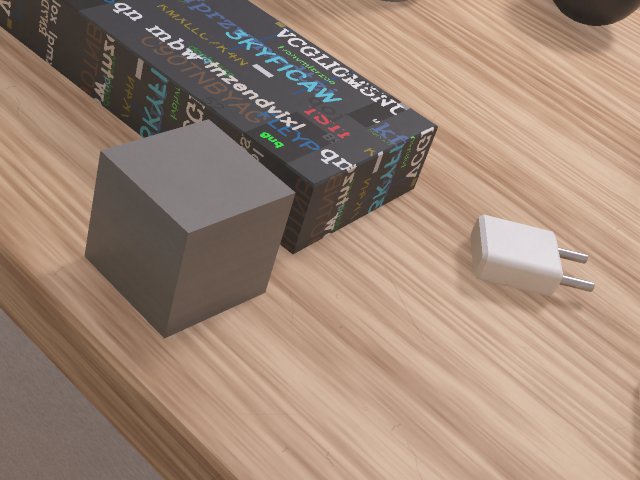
- Which sits further from the lens, the cube at x=185, y=224 or the plug at x=521, y=257?
- the plug
- Depth comparison between the spot at x=179, y=124 and the spot at x=334, y=42: which is farther?
- the spot at x=334, y=42
- From this vantage point, how far off is the spot at x=533, y=286?
- 43.1 cm
- What is the distance between the camera and the spot at x=315, y=182?
- 39.3 cm
- I'd like the distance from the camera to the spot at x=146, y=231.
- 34.8 cm
- Is the spot at x=269, y=74 more than 20 cm from where the picture was taken?
- yes
- Measure the straight-line distance from the spot at x=269, y=74 to the spot at x=213, y=30.
- 3.9 cm
